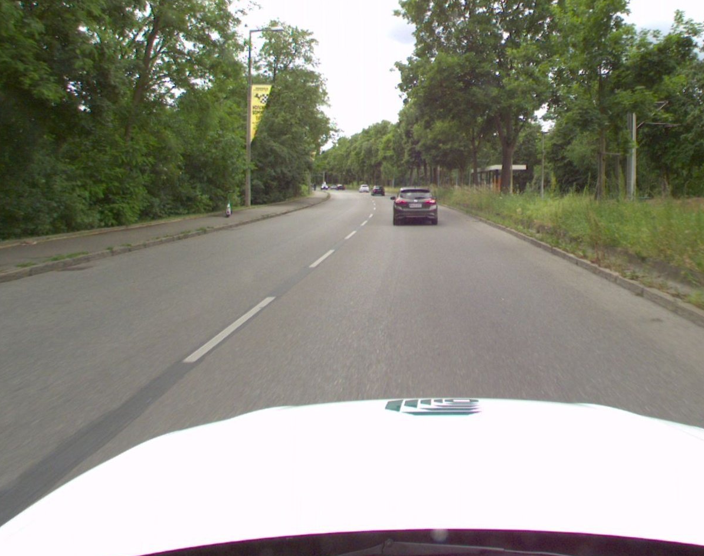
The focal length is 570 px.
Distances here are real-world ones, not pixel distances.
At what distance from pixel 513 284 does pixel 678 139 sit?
3891cm

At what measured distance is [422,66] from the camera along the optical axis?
26592mm

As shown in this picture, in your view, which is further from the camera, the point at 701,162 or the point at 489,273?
the point at 701,162

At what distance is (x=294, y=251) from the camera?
14.1 m

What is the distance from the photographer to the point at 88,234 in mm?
17548

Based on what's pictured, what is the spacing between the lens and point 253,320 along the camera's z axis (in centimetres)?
700

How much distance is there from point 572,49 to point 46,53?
13.4 meters

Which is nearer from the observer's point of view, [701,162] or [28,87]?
[28,87]

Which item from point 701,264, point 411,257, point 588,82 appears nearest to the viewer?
point 701,264

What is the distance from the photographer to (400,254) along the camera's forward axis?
12705 millimetres

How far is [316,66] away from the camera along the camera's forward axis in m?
46.6

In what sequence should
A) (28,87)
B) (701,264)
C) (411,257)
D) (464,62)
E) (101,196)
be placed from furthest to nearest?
1. (464,62)
2. (101,196)
3. (28,87)
4. (411,257)
5. (701,264)

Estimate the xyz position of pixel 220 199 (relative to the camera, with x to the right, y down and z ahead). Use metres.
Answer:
(-6.90, -4.30, 31.78)

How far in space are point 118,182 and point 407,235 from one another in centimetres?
986

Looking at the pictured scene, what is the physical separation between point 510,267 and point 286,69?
133ft

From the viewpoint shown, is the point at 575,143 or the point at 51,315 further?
the point at 575,143

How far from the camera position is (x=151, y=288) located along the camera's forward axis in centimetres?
958

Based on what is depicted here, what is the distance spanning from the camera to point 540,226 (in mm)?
15435

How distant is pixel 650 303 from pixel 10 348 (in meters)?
7.18

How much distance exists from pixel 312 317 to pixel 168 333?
1.55m

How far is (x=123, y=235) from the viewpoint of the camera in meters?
17.6

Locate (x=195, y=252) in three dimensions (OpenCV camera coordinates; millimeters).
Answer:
(-3608, -652, 14285)

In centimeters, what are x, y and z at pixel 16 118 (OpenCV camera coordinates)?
(-855, -414, 1556)
